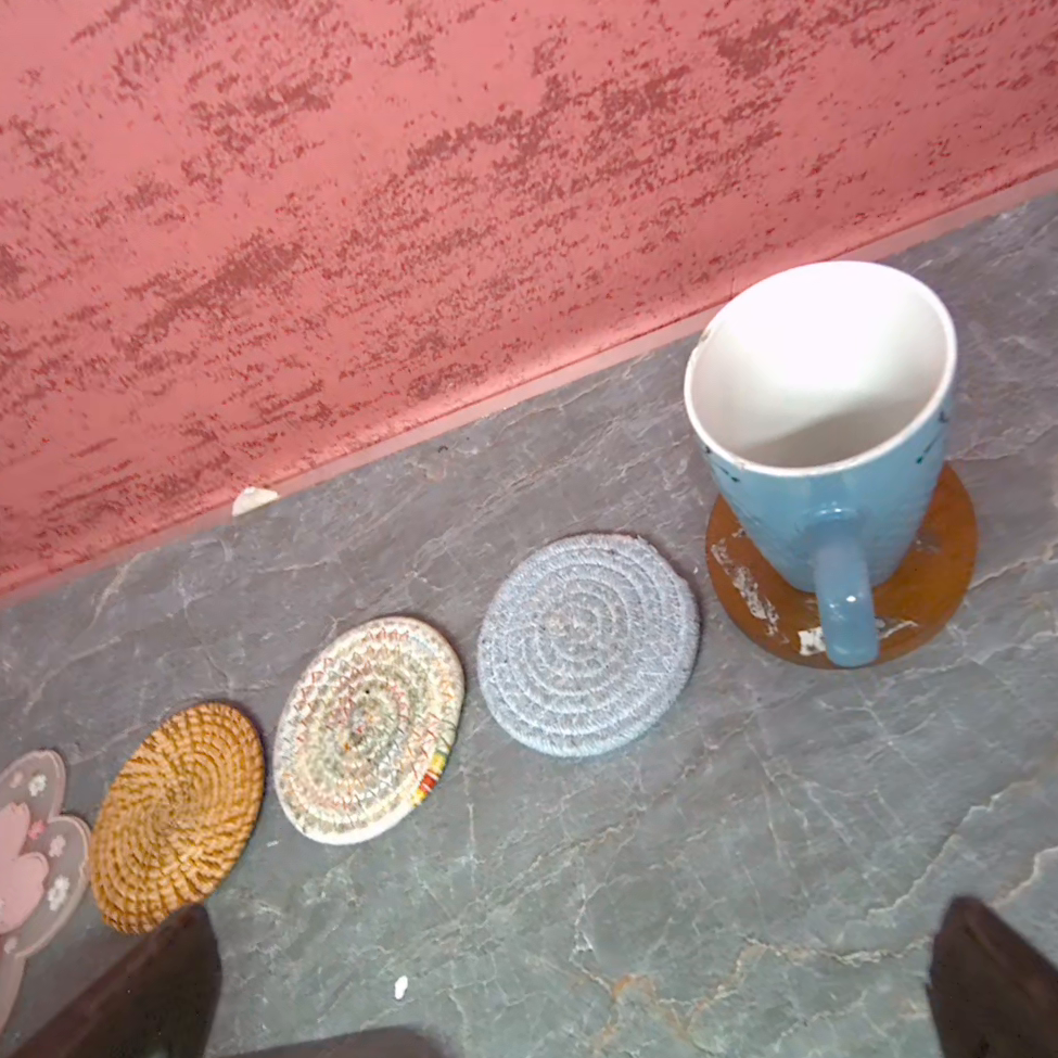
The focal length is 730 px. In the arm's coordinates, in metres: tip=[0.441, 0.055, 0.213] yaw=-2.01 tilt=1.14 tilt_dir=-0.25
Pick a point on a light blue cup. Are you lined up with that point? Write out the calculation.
Light blue cup: at (819, 372)
Spot straight below the gripper: (792, 1040)
Gap right in the picture ≈ 0.059 m
Gap up in the picture ≈ 0.191 m
Picture right, in the arm's axes = (cos(yaw), sin(yaw)) = (cos(-2.01), sin(-2.01)) = (-0.425, -0.905)
Picture up, in the arm's axes = (-sin(yaw), cos(yaw)) = (0.905, -0.425)
Move = gap right · picture right + gap up · picture up = 0.059 · (-0.425, -0.905) + 0.191 · (0.905, -0.425) = (0.148, -0.135) m
Goal = tip + move = (0.441, 0.055) + (0.148, -0.135) = (0.589, -0.080) m
Length of the move = √(0.148² + (-0.135)²) = 0.200 m
Lined up (within 0.02 m)? 0.200 ≥ 0.02, so no
